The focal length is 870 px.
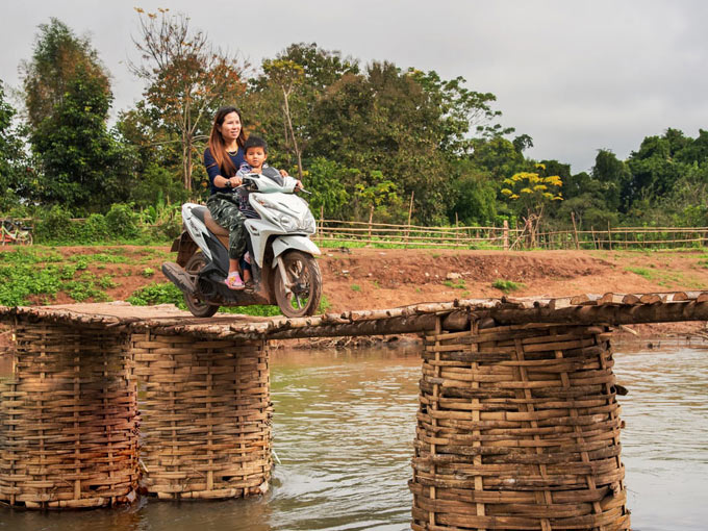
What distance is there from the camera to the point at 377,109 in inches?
1290

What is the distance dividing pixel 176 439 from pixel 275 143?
26.7 metres

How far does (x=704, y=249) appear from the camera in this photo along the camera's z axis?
29.5 m

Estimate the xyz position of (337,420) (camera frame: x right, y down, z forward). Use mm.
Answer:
(-222, 2125, 12025)

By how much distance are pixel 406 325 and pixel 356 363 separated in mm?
12647

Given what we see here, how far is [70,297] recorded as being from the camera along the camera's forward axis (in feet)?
63.6

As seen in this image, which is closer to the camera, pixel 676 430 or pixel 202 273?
pixel 202 273

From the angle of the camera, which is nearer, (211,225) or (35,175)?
(211,225)

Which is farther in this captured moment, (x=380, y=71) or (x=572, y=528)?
(x=380, y=71)

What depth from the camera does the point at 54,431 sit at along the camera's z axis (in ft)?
24.4

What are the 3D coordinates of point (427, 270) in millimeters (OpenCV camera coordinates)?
(1973, 126, 23506)

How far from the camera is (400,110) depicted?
110 ft

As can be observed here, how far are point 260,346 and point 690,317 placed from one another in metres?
4.34

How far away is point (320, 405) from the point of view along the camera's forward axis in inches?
514

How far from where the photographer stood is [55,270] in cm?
2017

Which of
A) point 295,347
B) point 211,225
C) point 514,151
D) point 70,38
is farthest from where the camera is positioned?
point 514,151

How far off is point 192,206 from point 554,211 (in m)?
32.7

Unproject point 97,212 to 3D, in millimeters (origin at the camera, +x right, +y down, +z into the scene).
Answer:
(-8163, -1673, 27867)

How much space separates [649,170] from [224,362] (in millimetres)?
36405

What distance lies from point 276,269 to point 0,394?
270 cm

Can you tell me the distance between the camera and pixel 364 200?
3051cm

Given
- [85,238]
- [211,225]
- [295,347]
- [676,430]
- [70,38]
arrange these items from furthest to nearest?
[70,38]
[85,238]
[295,347]
[676,430]
[211,225]

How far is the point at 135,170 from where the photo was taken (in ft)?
99.2
